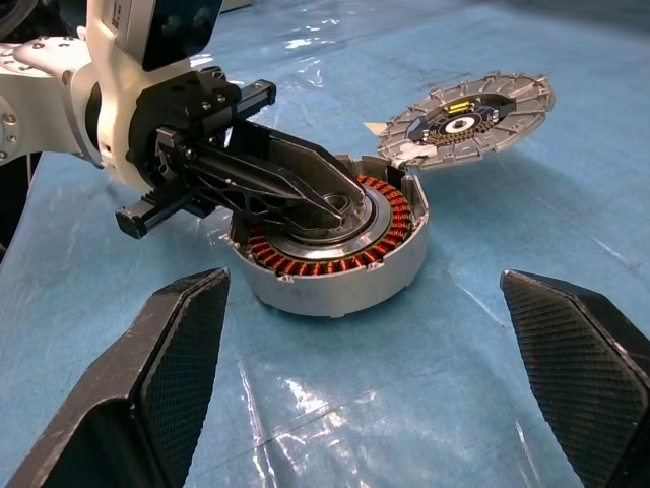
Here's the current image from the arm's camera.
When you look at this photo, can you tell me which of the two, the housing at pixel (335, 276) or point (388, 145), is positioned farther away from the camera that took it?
point (388, 145)
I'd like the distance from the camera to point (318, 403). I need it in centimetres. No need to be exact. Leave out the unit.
15
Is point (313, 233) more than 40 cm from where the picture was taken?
No.
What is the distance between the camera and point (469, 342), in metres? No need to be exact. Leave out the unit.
0.16
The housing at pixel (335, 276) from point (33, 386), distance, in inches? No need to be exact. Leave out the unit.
6
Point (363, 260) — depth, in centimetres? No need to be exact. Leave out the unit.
17
